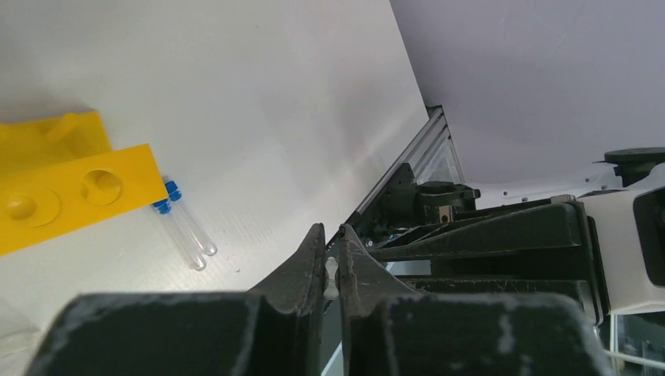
The depth of point x=213, y=278 is 34.6 cm.
The camera sees point x=361, y=32 at a depth of 55.0 cm.
In this image, the depth of point x=331, y=58 is roughly 49.3 cm.
Of point x=61, y=213 and point x=180, y=226, the one sitting further away is point x=180, y=226.
Taking depth into account, point x=213, y=278 and point x=61, y=213 are 17.9 cm apart.
The camera sees point x=594, y=200 at a depth of 17.3 cm.
The photo places point x=34, y=213 at a depth of 18.0 cm.
